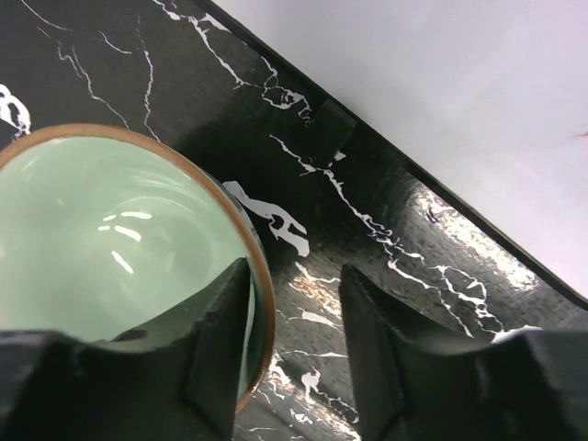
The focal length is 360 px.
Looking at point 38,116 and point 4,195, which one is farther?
point 38,116

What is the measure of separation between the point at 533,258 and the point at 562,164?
0.038 meters

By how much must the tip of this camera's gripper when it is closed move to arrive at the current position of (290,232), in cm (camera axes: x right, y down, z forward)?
(-0.1, -1.5, 2.2)

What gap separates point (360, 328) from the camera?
0.082 m

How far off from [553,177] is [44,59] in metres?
0.218

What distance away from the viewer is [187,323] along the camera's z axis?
0.083 meters

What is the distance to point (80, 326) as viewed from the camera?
0.474 feet

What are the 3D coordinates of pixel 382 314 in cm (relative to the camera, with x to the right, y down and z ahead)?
(2.1, 2.2, 8.9)

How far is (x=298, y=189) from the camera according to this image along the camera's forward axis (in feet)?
0.540

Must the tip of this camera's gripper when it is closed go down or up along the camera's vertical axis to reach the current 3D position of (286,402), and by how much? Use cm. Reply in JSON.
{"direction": "down", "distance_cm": 8.1}

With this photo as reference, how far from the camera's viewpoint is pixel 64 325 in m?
0.142

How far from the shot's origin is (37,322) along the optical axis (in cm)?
13.9

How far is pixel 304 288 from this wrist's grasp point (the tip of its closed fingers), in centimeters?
3.2

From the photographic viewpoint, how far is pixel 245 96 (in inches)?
6.20

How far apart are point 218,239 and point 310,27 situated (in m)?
0.088

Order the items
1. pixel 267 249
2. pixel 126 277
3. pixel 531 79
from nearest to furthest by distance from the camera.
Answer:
pixel 531 79 < pixel 126 277 < pixel 267 249

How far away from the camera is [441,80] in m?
0.103

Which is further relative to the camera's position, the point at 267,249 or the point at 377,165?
the point at 267,249

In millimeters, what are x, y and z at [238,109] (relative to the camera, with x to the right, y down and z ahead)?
(-26, -51, 160)

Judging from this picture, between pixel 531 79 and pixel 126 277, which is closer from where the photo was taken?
pixel 531 79

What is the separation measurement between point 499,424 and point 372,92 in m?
0.102

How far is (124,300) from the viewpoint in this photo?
152mm

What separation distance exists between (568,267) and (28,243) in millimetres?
189

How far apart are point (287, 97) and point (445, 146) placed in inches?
2.84

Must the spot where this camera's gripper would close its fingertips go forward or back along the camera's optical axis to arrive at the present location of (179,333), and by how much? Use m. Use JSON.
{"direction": "back", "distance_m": 0.076}

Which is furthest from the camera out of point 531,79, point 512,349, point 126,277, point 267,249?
point 267,249

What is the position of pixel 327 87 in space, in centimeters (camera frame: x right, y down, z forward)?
(1.0, -4.6, 12.1)
